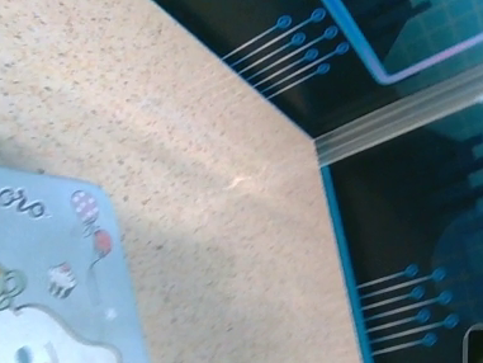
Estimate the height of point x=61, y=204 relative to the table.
It's 7.5 centimeters up.
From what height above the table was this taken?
It's 26.1 centimeters up.
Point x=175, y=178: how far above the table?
It's 0.0 centimeters up.
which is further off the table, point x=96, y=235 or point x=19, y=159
Point x=96, y=235 is higher.
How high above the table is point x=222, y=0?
It's 4.6 centimeters up.
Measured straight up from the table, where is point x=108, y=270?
It's 7.5 centimeters up.
